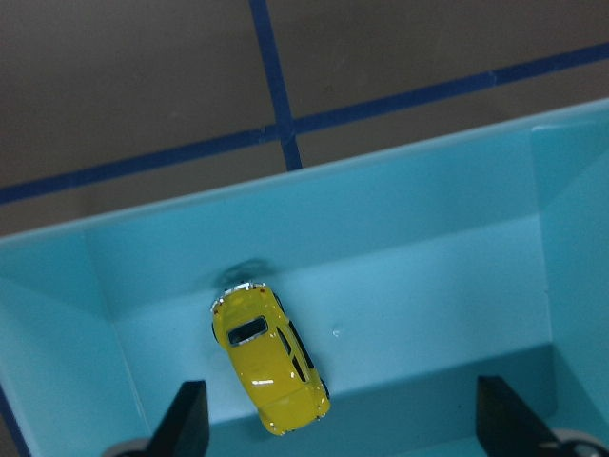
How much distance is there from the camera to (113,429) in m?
0.276

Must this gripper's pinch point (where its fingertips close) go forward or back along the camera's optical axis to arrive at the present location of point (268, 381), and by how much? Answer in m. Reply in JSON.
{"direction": "forward", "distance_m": 0.112}

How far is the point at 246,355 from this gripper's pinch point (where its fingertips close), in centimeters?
11.9

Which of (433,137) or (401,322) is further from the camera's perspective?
(401,322)

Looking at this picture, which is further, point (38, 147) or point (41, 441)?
point (38, 147)

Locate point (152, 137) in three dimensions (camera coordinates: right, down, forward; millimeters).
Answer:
(-98, -55, 274)

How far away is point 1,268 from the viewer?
21.6 centimetres

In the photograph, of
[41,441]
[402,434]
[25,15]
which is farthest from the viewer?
[402,434]

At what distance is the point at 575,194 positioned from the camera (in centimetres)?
27.0

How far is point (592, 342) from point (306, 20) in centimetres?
26.8

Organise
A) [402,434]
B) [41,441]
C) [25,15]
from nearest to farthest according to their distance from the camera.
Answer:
1. [41,441]
2. [25,15]
3. [402,434]

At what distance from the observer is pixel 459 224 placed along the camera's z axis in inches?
11.47

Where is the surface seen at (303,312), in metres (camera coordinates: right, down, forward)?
(-0.005, 0.059, 0.298)

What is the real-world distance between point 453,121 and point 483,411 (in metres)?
0.192

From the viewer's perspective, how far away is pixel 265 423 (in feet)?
0.920

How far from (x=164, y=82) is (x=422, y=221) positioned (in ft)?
0.606

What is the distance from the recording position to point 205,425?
0.142 m

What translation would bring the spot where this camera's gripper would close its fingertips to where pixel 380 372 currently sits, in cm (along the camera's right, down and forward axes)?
(3.9, 4.4, 15.1)

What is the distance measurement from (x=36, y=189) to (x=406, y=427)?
0.300 m

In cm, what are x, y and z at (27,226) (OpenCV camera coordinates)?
(-18.1, 0.0, 28.0)

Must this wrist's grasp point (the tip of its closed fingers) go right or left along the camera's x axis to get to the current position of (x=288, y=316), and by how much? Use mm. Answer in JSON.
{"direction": "left", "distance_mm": 25}

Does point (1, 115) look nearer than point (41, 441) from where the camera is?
No

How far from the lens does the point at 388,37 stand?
0.269m

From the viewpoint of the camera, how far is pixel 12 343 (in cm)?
21.6

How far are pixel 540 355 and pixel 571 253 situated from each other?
3.26 inches

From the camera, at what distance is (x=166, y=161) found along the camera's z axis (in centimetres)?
27.6

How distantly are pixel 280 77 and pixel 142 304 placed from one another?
17.1cm
